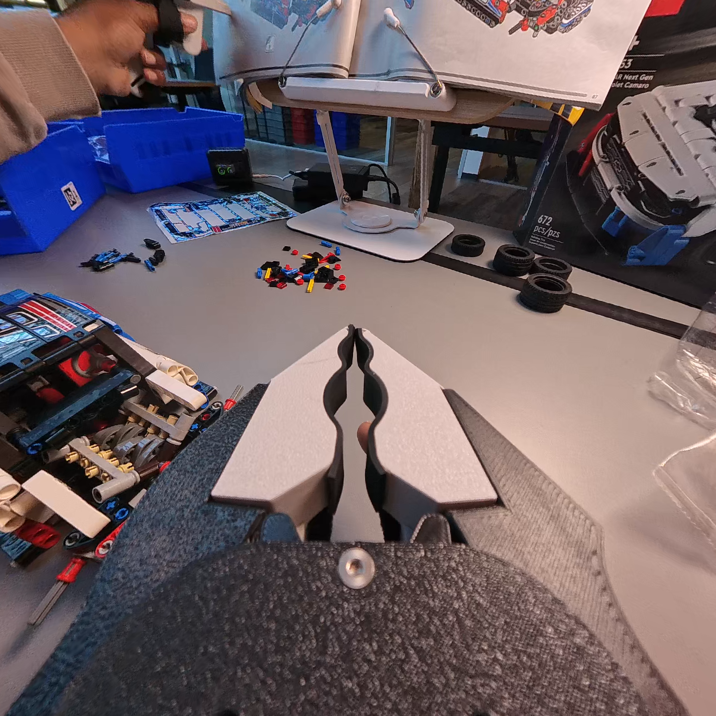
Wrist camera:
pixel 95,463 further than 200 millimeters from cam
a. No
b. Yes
a
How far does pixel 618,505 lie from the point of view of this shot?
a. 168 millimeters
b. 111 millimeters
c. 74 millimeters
a
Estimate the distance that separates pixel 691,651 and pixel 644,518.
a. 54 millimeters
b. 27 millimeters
a
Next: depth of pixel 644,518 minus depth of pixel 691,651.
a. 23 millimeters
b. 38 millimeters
b
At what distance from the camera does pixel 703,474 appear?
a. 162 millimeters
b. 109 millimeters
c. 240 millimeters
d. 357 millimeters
a
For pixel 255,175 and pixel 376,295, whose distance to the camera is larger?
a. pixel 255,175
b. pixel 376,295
a
